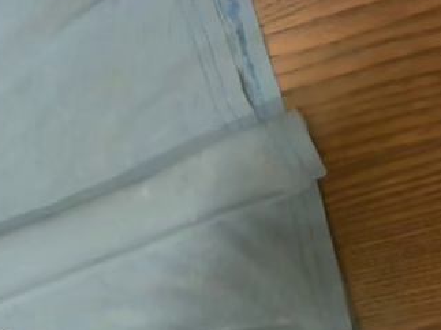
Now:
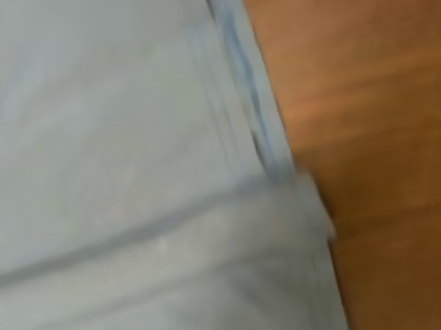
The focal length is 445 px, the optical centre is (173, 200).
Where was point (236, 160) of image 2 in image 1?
[222, 99]
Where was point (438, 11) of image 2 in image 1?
out of view
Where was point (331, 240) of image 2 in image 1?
[320, 179]
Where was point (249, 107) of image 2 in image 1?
[233, 41]
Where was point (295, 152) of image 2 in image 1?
[284, 89]
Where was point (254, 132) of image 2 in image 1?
[240, 69]
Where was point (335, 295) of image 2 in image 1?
[326, 238]
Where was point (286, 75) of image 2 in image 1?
[272, 5]
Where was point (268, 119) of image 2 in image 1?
[254, 54]
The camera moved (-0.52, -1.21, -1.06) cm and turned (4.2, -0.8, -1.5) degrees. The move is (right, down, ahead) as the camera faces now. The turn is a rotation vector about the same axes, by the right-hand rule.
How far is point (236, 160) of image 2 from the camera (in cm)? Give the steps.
Match in image 1: (222, 99)
Lens distortion: small
With the camera's turn undone = (222, 99) rotated by (-4.2, 0.8, 1.5) degrees = (230, 134)
Shift in y = 134 − 160 = -26 px
Pixels from centre = 134 − 200 = -66 px
Depth = (focal length × move down − pixels from centre × move ahead) / shift = (445 × (-1.21) − (-66) × (-1.06)) / (-26) = (-538.45 − 69.96) / (-26) = -608.41 / (-26) = 23.4 cm
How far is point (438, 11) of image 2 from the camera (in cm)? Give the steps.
Match in image 1: out of view, so can't triangulate
Depth by eye ≈ 20.5 cm
